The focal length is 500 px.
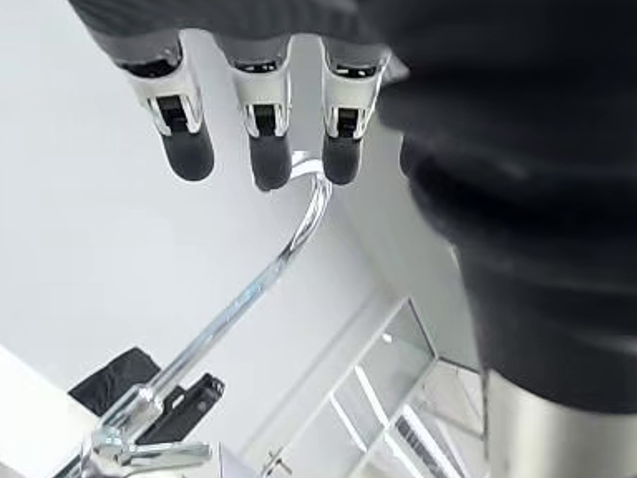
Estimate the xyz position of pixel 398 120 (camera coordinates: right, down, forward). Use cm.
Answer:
(1.1, -1.7, 7.0)

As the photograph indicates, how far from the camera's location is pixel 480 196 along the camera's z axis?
2.50 inches

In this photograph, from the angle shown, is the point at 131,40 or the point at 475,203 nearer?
the point at 475,203

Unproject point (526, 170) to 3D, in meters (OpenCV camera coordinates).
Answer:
(0.025, -0.008, 0.057)

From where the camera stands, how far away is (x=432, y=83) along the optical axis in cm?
6.1

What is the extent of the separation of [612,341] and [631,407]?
15mm

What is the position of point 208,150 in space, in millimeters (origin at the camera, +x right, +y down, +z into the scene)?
(-36, -30, 171)

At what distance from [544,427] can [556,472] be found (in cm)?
1.1

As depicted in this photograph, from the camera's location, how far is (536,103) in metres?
0.052

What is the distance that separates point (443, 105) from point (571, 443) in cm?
5.8

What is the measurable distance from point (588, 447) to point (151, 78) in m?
0.122

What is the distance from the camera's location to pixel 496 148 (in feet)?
0.190

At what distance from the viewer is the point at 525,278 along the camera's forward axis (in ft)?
0.204

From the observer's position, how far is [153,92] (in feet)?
0.444

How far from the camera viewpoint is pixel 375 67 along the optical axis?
13.6cm

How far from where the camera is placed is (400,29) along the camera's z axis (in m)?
0.064

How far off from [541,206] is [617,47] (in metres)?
0.019

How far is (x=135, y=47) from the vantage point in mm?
103

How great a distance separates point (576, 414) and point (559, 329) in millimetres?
17

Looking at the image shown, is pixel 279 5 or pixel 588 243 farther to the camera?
pixel 279 5

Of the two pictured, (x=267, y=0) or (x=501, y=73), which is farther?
(x=267, y=0)
